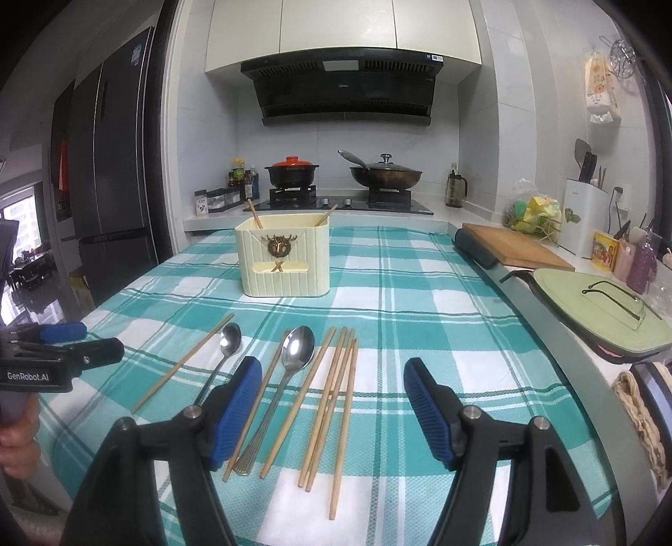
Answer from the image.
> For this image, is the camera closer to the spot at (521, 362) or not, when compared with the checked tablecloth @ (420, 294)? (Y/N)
Y.
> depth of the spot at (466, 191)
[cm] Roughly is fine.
108
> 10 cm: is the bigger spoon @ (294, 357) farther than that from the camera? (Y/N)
Y.
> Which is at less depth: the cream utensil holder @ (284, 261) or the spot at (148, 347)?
spot at (148, 347)
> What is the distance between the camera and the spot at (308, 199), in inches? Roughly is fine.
42
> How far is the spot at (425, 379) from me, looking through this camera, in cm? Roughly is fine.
10
